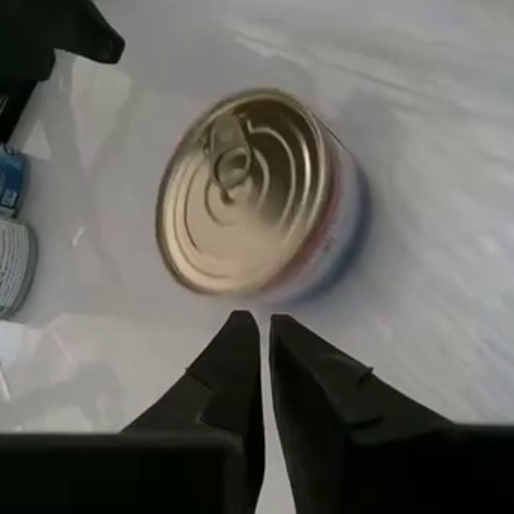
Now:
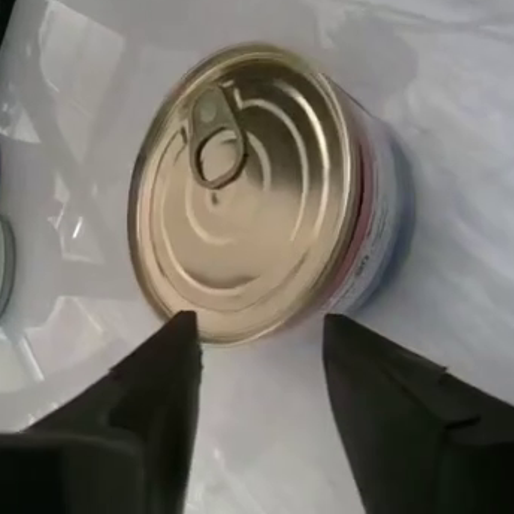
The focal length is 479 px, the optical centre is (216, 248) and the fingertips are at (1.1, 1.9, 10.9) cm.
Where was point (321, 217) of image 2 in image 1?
[301, 211]
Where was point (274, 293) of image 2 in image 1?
[261, 262]
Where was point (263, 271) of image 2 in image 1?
[254, 247]
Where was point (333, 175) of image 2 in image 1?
[313, 183]
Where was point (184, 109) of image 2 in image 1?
[208, 130]
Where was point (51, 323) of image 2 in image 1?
[61, 321]
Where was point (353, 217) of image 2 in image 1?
[324, 212]
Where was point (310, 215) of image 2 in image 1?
[293, 209]
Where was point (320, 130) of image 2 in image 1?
[308, 152]
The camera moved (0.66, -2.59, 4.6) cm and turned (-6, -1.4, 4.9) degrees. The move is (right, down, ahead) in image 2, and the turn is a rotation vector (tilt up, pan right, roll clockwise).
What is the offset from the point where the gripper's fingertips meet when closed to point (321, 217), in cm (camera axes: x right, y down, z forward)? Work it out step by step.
Match in image 1: (301, 211)
Lens distortion: small
Without the rotation = (301, 211) rotated by (6, 1.4, -4.9) degrees = (309, 152)
Disparity in y = 152 - 217 = -65 px
Pixels from centre = 152 - 248 = -96 px
Depth = (focal length * move down - pixels from centre * move ahead) / disparity = (479 * (-2.59) - (-96) * 4.6) / (-65) = (-1240.61 - (-441.6)) / (-65) = -799.01 / (-65) = 12.3 cm
Right of the camera = (x - centre x) * depth / focal length = (321 - 216) * 12.3 / 479 = 2.7 cm
Down from the camera = (y - centre y) * depth / focal length = (217 - 248) * 12.3 / 479 = -0.8 cm
Offset = (right, down, depth) - fingertips = (2.7, -0.8, 12.3) - (1.1, 1.9, 10.9) = (1.6, -2.7, 1.4) cm
Between the fingers? no
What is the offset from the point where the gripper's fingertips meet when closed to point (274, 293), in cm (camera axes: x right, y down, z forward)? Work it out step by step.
Match in image 1: (261, 262)
Lens distortion: small
Without the rotation = (261, 262) rotated by (6, 1.4, -4.9) degrees = (272, 207)
Disparity in y = 207 - 293 = -86 px
Pixels from centre = 207 - 248 = -41 px
Depth = (focal length * move down - pixels from centre * move ahead) / disparity = (479 * (-2.59) - (-41) * 4.6) / (-86) = (-1240.61 - (-188.6)) / (-86) = -1052.01 / (-86) = 12.2 cm
Right of the camera = (x - centre x) * depth / focal length = (274 - 216) * 12.2 / 479 = 1.5 cm
Down from the camera = (y - centre y) * depth / focal length = (293 - 248) * 12.2 / 479 = 1.1 cm
Offset = (right, down, depth) - fingertips = (1.5, 1.1, 12.2) - (1.1, 1.9, 10.9) = (0.4, -0.8, 1.3) cm
Between the fingers? maybe
